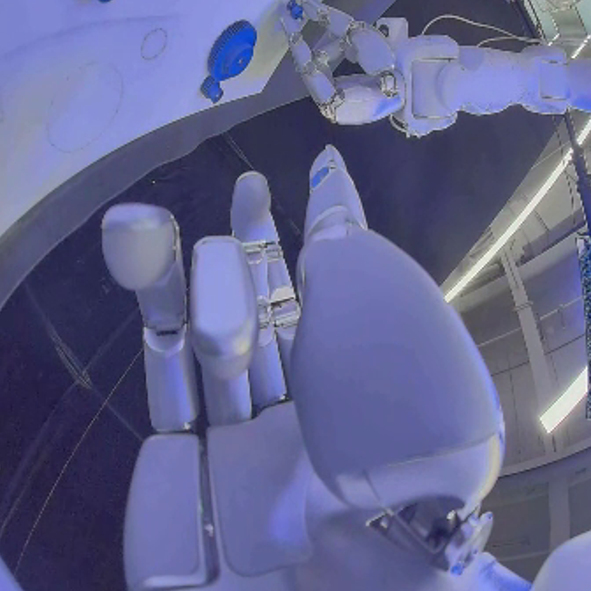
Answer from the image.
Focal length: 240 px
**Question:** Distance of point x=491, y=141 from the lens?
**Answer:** The depth is 705 millimeters.

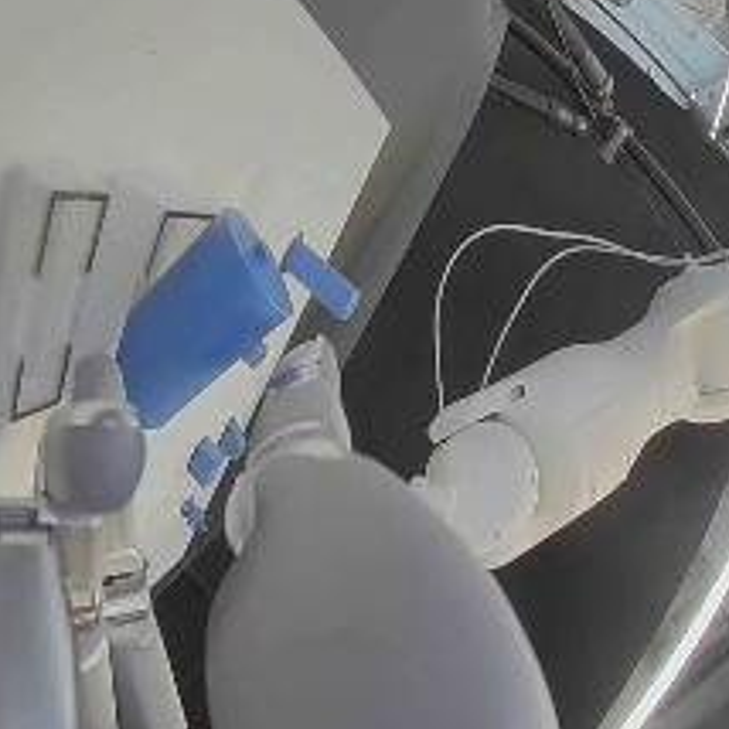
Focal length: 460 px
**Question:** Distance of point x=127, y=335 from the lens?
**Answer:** The depth is 126 millimeters.

